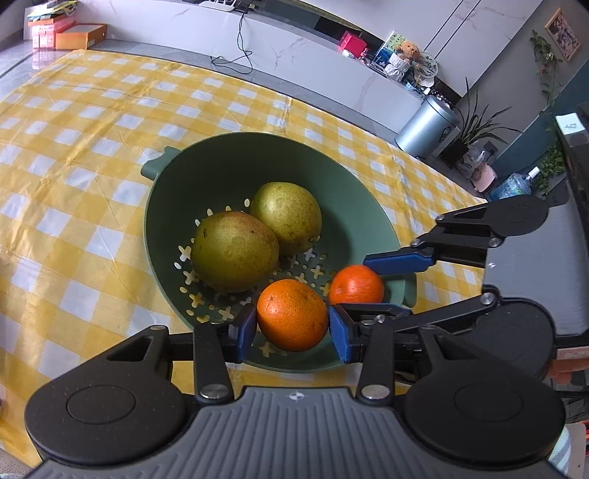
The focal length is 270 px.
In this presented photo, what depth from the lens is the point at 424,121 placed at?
54.37 inches

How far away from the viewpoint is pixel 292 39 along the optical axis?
1212mm

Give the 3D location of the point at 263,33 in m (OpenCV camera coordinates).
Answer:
(-0.179, -1.178, 1.179)

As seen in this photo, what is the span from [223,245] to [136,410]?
143 mm

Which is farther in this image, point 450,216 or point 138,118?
point 138,118

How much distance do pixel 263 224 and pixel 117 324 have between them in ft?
0.45

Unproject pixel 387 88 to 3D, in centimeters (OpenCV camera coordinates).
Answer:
(56.0, -96.8, 142.5)

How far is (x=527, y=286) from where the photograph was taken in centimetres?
9.5

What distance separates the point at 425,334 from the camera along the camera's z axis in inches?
3.55

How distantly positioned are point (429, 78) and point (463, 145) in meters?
0.58

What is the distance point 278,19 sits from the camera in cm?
126.3

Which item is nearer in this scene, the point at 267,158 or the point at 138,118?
the point at 267,158

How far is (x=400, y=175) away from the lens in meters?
0.47

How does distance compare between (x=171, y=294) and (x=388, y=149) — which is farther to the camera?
(x=388, y=149)

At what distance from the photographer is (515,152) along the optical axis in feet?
6.11

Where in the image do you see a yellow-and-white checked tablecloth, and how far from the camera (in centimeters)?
(73, 147), 22.1 centimeters

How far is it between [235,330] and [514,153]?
2872 mm

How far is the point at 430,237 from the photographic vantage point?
171 millimetres
